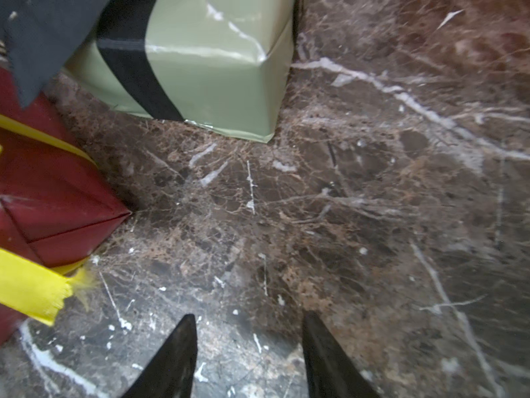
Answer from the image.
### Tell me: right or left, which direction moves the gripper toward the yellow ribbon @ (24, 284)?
left

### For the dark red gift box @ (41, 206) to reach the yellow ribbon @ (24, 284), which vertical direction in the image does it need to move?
down

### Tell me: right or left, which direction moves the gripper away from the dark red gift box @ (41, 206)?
right

